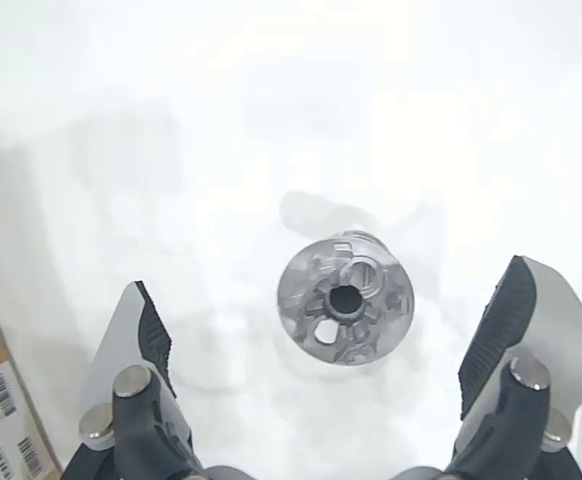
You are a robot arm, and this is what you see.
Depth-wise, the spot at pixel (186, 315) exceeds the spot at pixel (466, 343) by 4.2 centimetres.
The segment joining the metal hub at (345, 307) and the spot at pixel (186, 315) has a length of 12.2 centimetres.
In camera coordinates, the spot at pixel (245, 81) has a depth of 19.2 centimetres.
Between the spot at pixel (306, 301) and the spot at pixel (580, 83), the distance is 16.8 centimetres.
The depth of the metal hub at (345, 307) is 15.3 centimetres.
